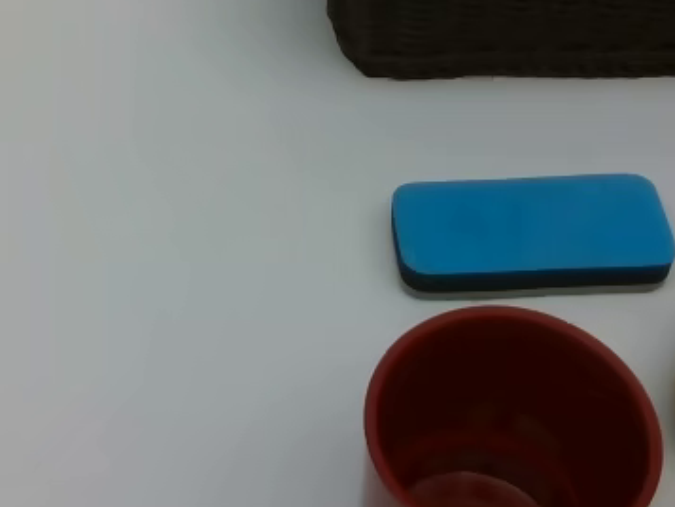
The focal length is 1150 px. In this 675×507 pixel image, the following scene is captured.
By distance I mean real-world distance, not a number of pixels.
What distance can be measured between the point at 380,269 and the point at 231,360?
0.256 ft

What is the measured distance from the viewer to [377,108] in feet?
1.826

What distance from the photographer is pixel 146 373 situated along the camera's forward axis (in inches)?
17.75

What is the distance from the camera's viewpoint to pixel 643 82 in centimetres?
57.9

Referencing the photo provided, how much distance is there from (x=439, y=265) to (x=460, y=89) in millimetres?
130

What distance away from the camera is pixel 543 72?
575 mm

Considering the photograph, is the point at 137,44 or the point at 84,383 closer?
the point at 84,383

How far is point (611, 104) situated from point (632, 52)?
0.088 feet

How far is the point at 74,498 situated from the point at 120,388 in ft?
0.158

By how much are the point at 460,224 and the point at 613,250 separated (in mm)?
63

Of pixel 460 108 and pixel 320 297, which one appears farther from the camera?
pixel 460 108

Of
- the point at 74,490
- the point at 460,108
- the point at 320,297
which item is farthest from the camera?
the point at 460,108

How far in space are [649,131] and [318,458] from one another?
24.0 centimetres

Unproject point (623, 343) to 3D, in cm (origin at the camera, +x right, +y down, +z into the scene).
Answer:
(11.5, 3.6, 47.7)

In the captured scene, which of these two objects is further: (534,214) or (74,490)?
(534,214)

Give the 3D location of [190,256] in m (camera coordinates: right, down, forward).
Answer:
(-0.063, 0.001, 0.489)

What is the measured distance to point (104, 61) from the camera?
56.8cm

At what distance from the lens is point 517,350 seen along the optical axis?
38.5cm

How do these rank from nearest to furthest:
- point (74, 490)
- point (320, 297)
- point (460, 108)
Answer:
1. point (74, 490)
2. point (320, 297)
3. point (460, 108)

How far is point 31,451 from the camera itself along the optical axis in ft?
1.397

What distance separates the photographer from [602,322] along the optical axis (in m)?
0.483

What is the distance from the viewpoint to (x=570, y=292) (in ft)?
1.606

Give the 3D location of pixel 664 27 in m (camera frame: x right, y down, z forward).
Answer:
(0.153, -0.106, 0.551)
